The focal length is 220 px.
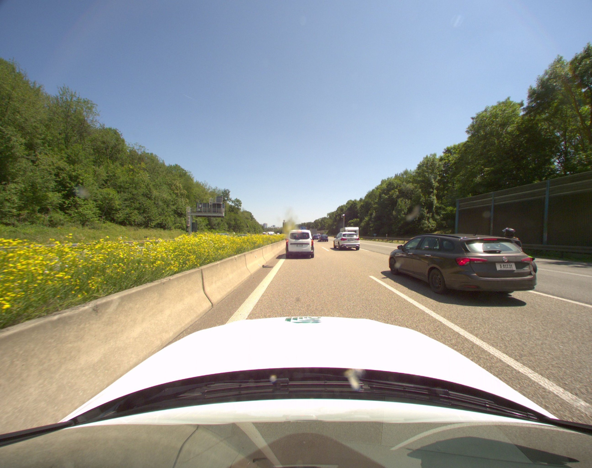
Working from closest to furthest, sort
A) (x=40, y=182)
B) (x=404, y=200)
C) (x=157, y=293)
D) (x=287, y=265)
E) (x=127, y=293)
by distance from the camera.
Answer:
(x=127, y=293)
(x=157, y=293)
(x=287, y=265)
(x=40, y=182)
(x=404, y=200)

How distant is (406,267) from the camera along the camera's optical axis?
716 cm

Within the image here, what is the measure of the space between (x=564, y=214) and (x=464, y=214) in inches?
324

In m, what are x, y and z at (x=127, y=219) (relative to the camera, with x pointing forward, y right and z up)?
(41.97, -32.66, 2.47)

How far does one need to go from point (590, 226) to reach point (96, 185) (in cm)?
5522

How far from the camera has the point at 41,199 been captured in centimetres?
2618

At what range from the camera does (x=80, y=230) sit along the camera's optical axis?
29435mm

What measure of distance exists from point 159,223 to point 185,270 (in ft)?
173

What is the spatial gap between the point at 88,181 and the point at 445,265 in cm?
4625

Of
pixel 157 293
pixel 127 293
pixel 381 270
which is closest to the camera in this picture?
pixel 127 293

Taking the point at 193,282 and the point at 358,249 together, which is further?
the point at 358,249

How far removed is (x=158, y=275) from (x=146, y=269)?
1.01ft

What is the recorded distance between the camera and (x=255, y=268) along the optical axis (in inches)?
355

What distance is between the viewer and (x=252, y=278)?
7.60 metres

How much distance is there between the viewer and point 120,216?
129ft

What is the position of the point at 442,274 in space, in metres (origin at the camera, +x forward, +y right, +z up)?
(5.34, 3.42, -1.00)

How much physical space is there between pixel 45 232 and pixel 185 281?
102 ft

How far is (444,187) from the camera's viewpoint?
51827 mm

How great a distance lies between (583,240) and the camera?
40.3ft

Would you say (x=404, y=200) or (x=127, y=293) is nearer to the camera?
(x=127, y=293)

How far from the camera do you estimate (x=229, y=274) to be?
6242 millimetres

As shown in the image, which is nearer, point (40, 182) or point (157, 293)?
point (157, 293)

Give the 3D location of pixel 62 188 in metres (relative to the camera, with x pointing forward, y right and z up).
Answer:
(32.33, -34.62, 6.36)
